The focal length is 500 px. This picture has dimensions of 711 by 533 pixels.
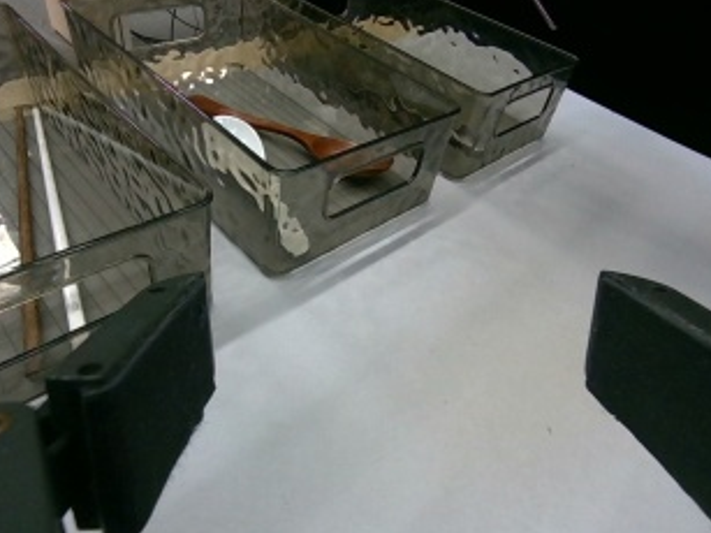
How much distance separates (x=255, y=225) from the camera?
285mm

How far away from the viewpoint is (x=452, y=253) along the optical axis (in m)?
0.343

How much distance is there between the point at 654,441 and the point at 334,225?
24.1cm

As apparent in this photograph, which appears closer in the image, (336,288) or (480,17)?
(336,288)

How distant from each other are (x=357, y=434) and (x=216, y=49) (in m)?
0.385

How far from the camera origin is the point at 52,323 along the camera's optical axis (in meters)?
0.248

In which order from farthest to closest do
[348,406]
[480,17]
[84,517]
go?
[480,17], [348,406], [84,517]

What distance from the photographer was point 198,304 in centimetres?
9.2

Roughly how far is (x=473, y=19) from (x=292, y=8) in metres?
0.178

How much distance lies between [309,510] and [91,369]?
169mm

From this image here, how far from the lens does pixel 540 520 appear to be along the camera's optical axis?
22.2cm

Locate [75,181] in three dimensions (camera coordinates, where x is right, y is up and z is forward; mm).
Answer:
(-184, 56, 330)

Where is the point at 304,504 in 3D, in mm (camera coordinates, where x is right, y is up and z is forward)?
(-21, -100, 212)

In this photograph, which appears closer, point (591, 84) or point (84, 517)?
point (84, 517)

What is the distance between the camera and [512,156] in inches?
17.74

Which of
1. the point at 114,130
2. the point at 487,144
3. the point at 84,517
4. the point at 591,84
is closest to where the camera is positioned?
the point at 84,517

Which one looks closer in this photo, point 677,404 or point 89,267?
point 677,404

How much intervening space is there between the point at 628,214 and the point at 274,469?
0.353 metres

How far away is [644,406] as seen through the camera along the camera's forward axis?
0.082 meters

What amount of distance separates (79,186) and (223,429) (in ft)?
0.653

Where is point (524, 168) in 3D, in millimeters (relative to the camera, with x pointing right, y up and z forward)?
(149, 87, 441)

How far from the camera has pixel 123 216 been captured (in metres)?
0.315

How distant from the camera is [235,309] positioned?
0.916ft
